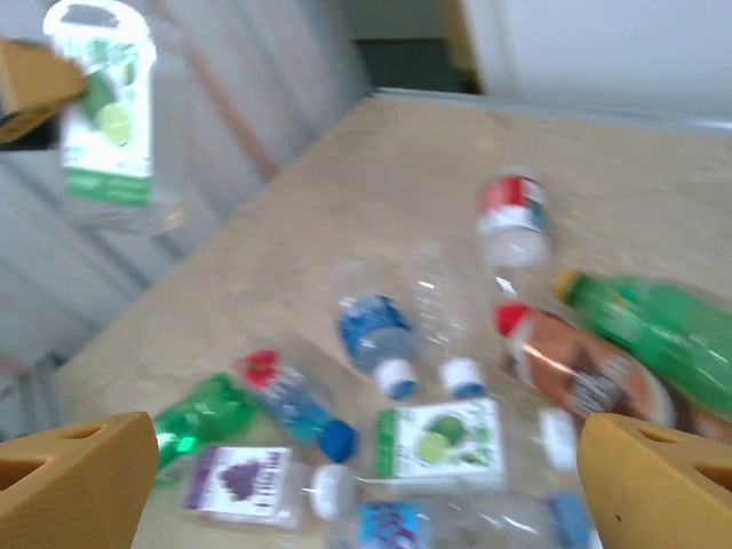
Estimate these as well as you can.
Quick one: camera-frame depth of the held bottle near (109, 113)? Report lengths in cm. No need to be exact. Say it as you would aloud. twenty-five centimetres
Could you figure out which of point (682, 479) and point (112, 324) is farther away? point (112, 324)
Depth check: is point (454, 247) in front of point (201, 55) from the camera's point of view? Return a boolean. true
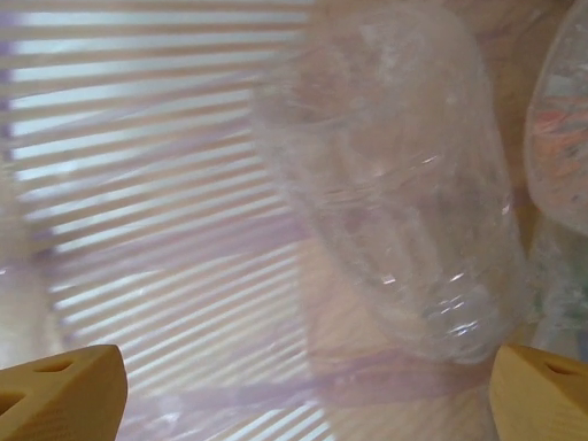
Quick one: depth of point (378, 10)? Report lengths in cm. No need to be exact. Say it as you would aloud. sixteen centimetres
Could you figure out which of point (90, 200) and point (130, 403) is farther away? point (130, 403)
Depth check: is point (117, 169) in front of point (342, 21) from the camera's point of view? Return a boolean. true
